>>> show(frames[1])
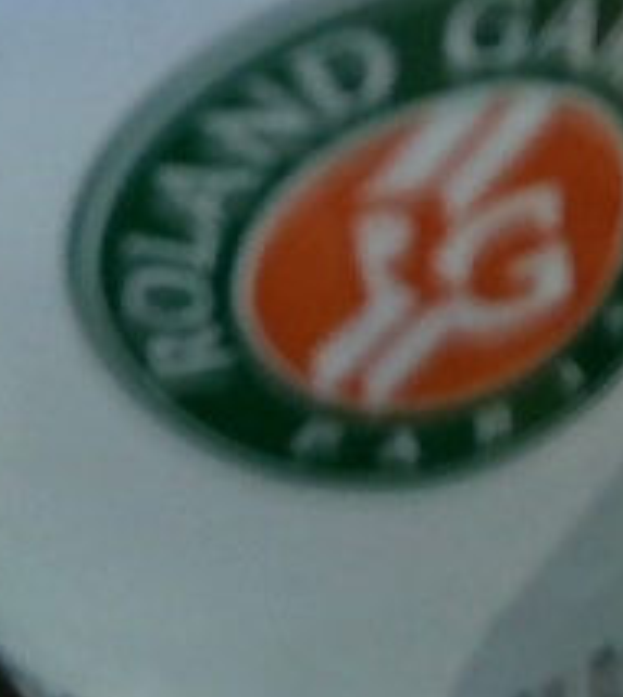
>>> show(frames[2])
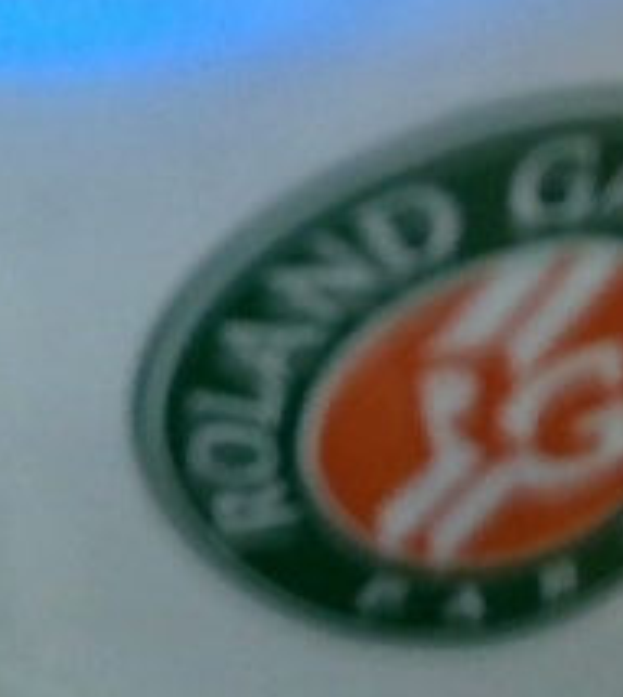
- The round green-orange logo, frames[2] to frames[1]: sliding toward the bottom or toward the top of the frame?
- toward the top
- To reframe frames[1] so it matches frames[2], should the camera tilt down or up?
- up
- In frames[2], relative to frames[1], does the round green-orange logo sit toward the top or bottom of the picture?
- bottom
